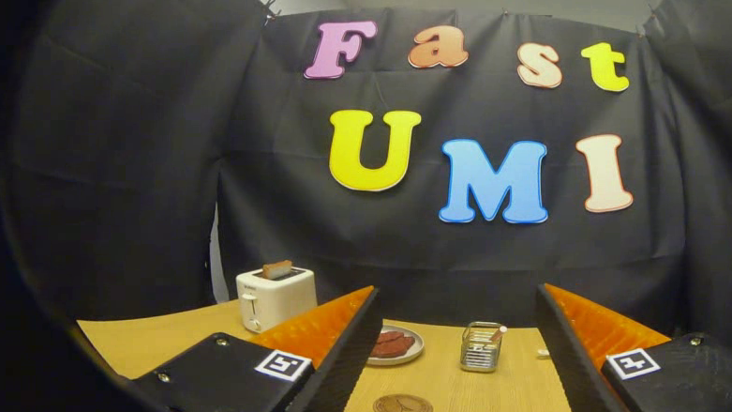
**The white toaster at (275,297) is less than 50 centimeters from camera, true?
A: Yes
B: No**
B

**How far into the scene is the small plate at (395,347), counting from the camera?
A: 59.9 centimeters
B: 117.2 centimeters**
A

**What's the z-distance of point (215,126) from the camera?
A: 120.9 centimeters
B: 74.8 centimeters
C: 46.3 centimeters
D: 28.6 centimeters**
A

**Give me the direct distance from point (459,212) to the small plate at (395,347).
A: 49.1 centimeters
B: 103.5 centimeters**
A

